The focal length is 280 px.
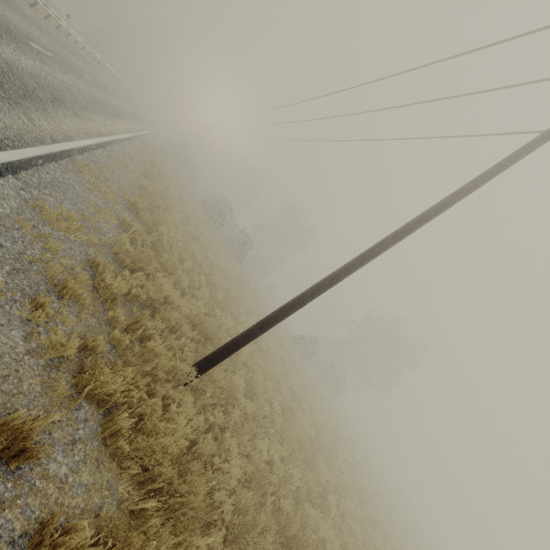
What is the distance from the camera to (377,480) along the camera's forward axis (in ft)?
74.7

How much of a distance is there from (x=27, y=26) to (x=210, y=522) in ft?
60.2

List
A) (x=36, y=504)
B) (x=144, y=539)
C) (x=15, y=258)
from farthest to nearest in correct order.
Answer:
(x=15, y=258), (x=144, y=539), (x=36, y=504)

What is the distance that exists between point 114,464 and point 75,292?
2.53 m

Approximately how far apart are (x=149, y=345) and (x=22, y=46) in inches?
462

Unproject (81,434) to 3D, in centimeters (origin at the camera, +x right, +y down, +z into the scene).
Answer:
(-224, 184, 318)

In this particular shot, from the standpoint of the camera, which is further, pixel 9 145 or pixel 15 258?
pixel 9 145

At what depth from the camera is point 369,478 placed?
60.3ft

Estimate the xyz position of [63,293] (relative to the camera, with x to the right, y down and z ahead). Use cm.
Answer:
(-326, 28, 423)

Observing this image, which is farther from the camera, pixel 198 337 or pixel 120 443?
pixel 198 337

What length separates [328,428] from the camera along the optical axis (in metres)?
16.9

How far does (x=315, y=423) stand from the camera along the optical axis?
1445 cm

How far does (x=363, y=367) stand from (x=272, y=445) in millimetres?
32727

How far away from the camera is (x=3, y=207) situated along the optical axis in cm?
425

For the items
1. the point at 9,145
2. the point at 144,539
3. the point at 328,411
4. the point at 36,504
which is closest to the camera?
the point at 36,504

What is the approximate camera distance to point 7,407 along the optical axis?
2.68 m

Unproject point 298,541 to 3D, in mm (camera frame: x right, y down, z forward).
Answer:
(468, 5280, 5441)

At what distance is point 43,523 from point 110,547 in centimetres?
62

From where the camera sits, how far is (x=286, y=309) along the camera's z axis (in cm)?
562

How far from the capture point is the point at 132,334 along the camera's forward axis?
502 centimetres

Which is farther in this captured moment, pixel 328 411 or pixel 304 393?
pixel 328 411
